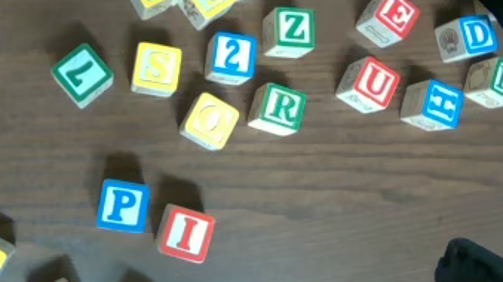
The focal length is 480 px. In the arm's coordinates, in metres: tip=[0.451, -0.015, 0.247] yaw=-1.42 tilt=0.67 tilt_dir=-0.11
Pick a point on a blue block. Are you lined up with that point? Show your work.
Blue block: pixel (125, 195)
Going straight down, the gripper lands at: (128, 213)
Offset right in the picture ≈ -0.002 m
Offset up in the picture ≈ 0.011 m
Picture right, in the arm's axes = (cos(yaw), sin(yaw)) = (cos(-1.42), sin(-1.42)) = (0.150, -0.989)
Picture up, in the arm's axes = (-sin(yaw), cos(yaw)) = (0.989, 0.150)
Move = offset right × picture right + offset up × picture up = -0.002 × (0.150, -0.989) + 0.011 × (0.989, 0.150) = (0.011, 0.004) m
Target = tip + move = (0.451, -0.015) + (0.011, 0.004) = (0.462, -0.011) m
Length of the move = √(0.011² + 0.004²) = 0.012 m
Lined up (within 0.02 m)? 0.012 < 0.02, so yes
